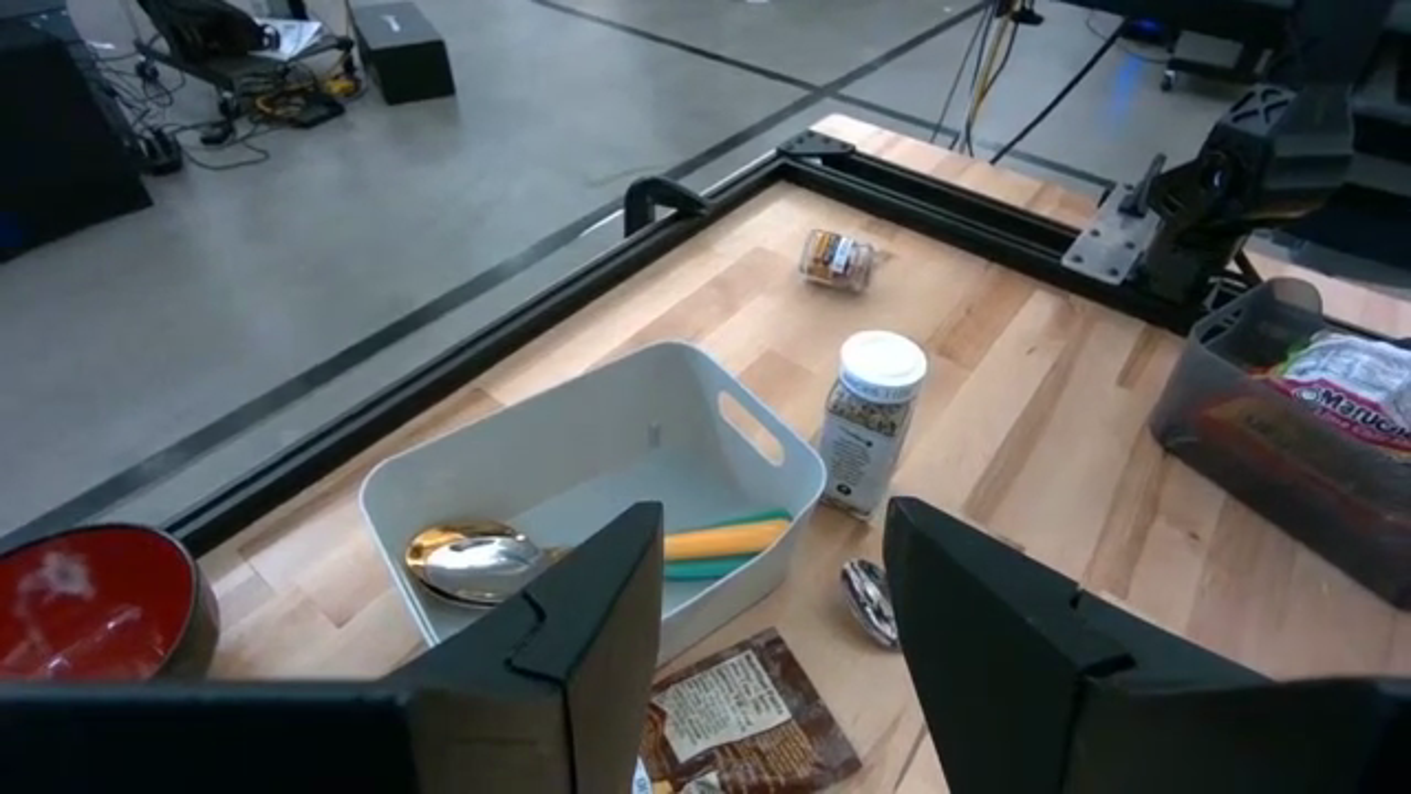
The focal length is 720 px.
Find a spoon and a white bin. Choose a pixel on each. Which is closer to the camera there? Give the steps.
Spoon: pixel (472, 561), depth ≈ 35.9 cm
White bin: pixel (620, 440), depth ≈ 43.5 cm
Comparison: 35.9 < 43.5
Closer to the camera: spoon
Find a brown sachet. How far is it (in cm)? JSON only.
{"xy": [741, 737], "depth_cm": 32.7}
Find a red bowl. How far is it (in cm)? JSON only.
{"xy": [111, 618], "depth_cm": 32.4}
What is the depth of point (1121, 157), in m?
2.82
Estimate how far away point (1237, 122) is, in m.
0.47
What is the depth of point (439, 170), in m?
2.46
